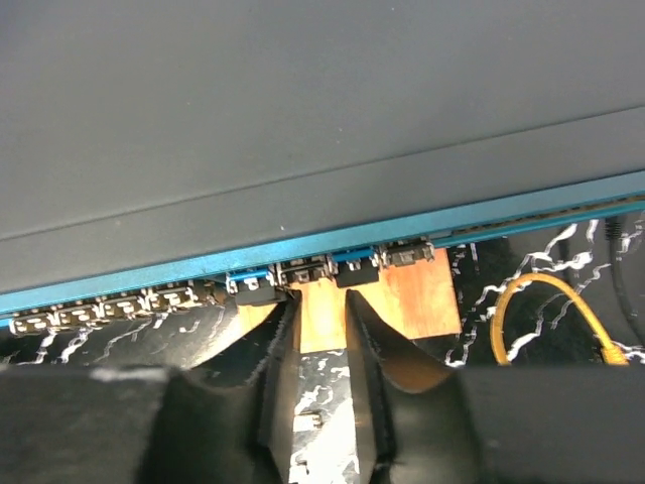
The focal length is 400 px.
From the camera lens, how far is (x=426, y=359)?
0.084 metres

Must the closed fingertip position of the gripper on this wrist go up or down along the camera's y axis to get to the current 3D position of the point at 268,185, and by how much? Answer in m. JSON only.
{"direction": "up", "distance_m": 0.035}

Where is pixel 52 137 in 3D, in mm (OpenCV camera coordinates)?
(-81, -32, 116)

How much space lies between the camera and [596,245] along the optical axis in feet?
1.218

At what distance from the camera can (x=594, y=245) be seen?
37.2 cm

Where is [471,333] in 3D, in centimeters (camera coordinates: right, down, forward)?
(14.0, 8.4, 38.2)

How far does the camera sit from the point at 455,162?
0.324 ft

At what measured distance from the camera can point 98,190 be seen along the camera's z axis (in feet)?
0.362

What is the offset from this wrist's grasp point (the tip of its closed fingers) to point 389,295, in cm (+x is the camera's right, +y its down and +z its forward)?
(6.4, 3.0, 24.3)

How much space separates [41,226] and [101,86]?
0.147 feet

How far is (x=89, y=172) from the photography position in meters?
0.112

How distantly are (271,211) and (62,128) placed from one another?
0.070m

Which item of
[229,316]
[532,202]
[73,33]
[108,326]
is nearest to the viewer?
[532,202]

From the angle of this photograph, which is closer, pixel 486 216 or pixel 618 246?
pixel 486 216

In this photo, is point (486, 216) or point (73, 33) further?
point (73, 33)

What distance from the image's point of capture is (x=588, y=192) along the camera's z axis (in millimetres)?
94

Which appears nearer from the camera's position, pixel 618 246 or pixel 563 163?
pixel 563 163

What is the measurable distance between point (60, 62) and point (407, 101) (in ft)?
0.351

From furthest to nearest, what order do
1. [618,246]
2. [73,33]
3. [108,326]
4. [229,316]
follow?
1. [108,326]
2. [229,316]
3. [618,246]
4. [73,33]

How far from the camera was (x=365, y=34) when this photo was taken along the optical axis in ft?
0.356

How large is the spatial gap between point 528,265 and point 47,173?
38.8 centimetres

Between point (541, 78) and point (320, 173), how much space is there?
0.202ft

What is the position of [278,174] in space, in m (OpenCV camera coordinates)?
(-0.013, -0.019, 0.104)

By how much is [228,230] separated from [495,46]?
0.085 m

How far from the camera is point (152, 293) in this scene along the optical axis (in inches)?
4.38

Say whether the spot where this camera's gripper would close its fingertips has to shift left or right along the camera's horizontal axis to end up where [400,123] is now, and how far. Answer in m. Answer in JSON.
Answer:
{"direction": "right", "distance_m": 0.021}

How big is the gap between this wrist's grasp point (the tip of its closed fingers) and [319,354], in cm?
27.7
